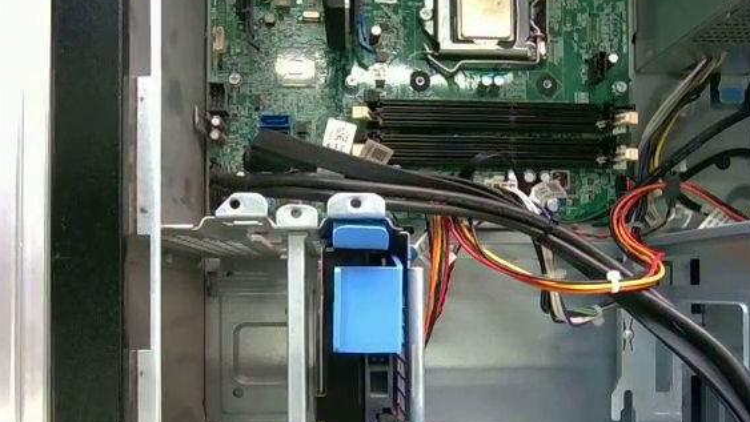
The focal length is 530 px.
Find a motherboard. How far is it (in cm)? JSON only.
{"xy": [453, 64], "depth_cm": 30.2}
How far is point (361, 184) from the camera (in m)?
0.227
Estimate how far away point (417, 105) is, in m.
0.295
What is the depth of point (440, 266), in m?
0.246
